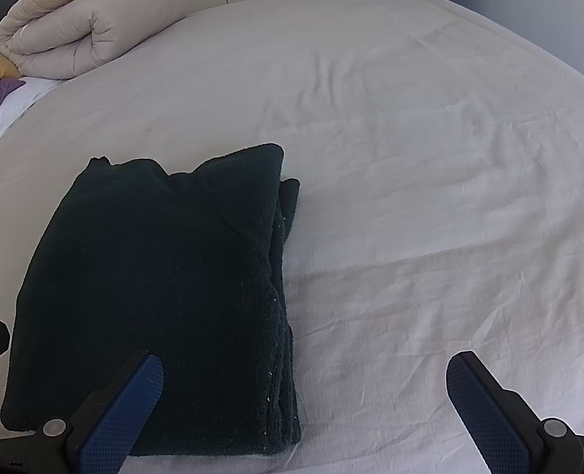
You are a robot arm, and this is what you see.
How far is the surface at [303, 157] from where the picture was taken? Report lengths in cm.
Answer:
From where the picture was taken, the surface at [303, 157] is about 31.1 centimetres away.
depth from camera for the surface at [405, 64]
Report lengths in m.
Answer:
The range from the camera to the surface at [405, 64] is 0.451 metres.
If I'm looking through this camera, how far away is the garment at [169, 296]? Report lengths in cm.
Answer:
The distance from the camera to the garment at [169, 296] is 20.6 centimetres.
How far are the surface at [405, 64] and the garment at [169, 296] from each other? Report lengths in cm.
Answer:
The distance separating the surface at [405, 64] and the garment at [169, 296] is roughly 45.6 centimetres.
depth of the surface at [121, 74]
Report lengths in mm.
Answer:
The camera sees the surface at [121, 74] at a depth of 723 millimetres.
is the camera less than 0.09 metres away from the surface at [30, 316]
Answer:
no
